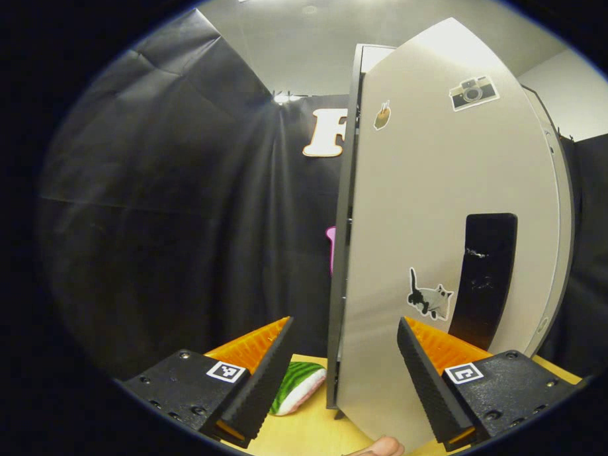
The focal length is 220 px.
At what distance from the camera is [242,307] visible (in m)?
0.756

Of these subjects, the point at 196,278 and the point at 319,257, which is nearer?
the point at 196,278

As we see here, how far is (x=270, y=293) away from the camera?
0.857 metres

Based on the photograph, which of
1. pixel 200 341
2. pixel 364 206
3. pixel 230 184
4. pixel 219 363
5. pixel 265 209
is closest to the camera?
pixel 219 363

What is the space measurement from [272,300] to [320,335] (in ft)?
0.914

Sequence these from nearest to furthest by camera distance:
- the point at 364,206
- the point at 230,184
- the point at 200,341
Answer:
the point at 364,206
the point at 200,341
the point at 230,184

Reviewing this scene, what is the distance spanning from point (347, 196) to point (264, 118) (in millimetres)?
801

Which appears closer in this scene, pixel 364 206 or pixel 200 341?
pixel 364 206

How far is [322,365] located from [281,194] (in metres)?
0.753

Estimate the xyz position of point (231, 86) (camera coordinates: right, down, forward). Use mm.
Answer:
(-288, -544, 546)

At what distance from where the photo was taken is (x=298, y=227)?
87.2cm

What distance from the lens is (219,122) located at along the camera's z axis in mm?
560

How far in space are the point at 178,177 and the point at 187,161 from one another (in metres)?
0.058

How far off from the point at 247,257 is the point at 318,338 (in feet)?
1.675

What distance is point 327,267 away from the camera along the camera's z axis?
0.836 m

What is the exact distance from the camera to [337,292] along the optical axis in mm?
272

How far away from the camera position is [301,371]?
0.444m

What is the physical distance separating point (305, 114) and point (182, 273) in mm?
916

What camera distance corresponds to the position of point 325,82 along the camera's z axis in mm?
856

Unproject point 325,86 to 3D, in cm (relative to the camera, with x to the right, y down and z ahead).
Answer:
(6.6, -85.0, 88.2)

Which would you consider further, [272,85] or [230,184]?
[272,85]

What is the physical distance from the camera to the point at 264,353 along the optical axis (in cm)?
9.3

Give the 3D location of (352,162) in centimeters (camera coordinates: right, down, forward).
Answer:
(6.4, -10.4, 27.5)
